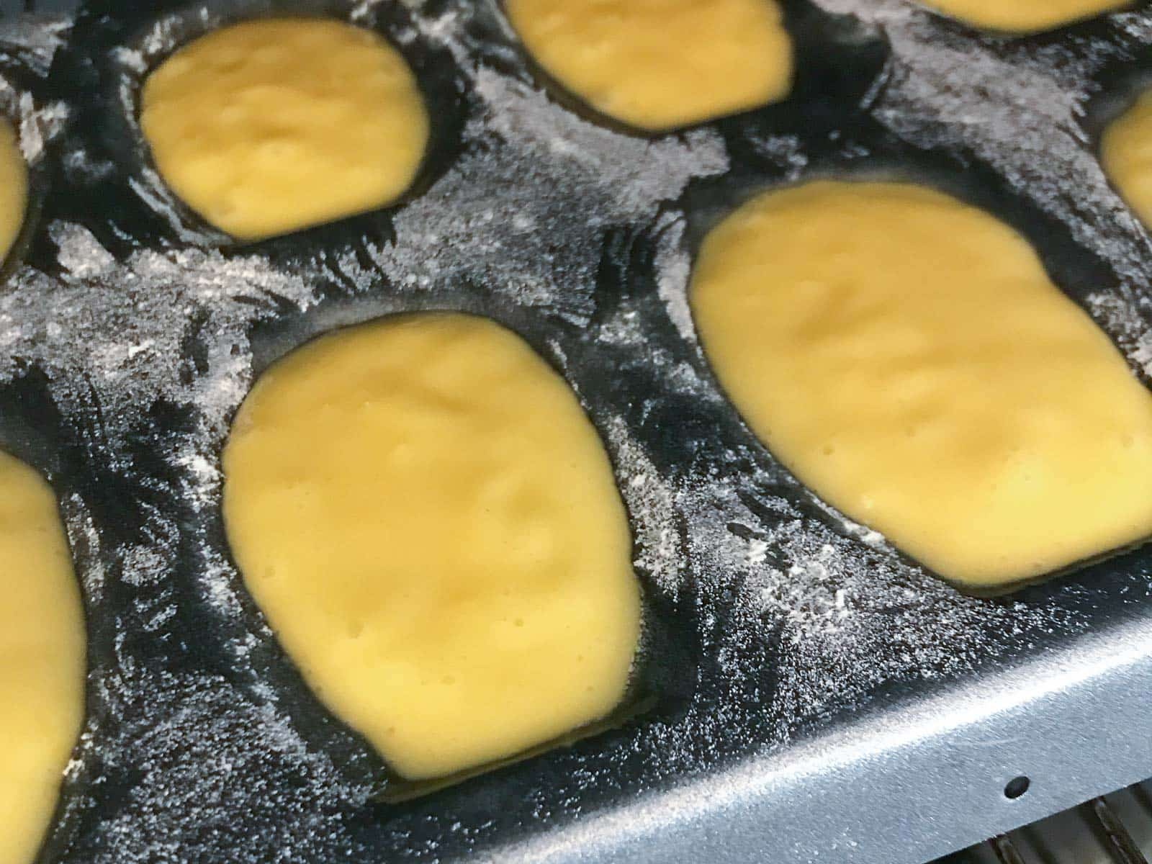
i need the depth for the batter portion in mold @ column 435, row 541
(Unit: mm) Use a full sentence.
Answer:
The z-distance from the camera to the batter portion in mold @ column 435, row 541 is 213 mm.
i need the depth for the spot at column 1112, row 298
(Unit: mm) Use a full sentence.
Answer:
The z-distance from the camera to the spot at column 1112, row 298 is 234 mm.
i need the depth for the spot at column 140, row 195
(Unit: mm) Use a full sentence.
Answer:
The z-distance from the camera to the spot at column 140, row 195 is 244 mm.
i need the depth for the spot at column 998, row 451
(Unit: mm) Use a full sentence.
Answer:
The z-distance from the camera to the spot at column 998, row 451 is 216 mm.
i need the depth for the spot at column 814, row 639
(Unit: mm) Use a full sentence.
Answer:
The z-distance from the camera to the spot at column 814, row 639 is 202 mm.
